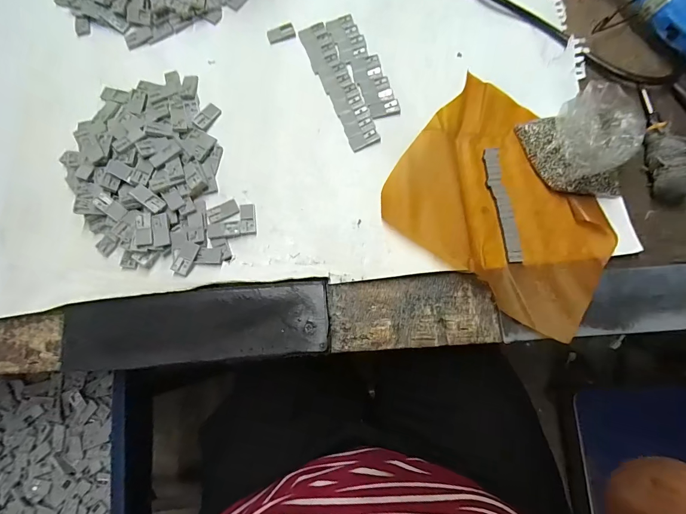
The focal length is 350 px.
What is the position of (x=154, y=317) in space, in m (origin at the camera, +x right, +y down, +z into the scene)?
(-0.152, 0.049, 0.283)

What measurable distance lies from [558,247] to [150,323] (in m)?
0.348

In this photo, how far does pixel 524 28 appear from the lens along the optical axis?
0.358m

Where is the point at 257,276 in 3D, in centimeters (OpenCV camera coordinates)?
(-7.3, 1.6, 29.7)

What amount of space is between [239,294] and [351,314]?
0.094 m

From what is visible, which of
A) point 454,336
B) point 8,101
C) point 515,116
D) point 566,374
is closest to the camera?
point 454,336

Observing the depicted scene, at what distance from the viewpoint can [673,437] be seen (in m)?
0.782

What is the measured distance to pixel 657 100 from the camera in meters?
0.340

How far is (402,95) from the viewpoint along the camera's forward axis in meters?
0.340

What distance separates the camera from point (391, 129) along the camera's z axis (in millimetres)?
331

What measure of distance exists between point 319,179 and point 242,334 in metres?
0.153

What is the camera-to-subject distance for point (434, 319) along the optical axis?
292 mm

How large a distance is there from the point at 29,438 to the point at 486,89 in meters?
0.660

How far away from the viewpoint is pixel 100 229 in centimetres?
31.4

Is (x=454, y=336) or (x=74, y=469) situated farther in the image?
(x=74, y=469)

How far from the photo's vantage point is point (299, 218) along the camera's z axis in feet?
1.031

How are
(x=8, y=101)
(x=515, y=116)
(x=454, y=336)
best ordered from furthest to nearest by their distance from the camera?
(x=8, y=101)
(x=515, y=116)
(x=454, y=336)

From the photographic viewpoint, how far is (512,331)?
0.283 metres

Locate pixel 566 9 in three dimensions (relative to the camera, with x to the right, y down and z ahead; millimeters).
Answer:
(234, -259, 367)

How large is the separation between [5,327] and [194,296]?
172mm

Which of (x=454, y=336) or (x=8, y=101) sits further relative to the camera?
(x=8, y=101)

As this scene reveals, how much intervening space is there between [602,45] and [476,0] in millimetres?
137
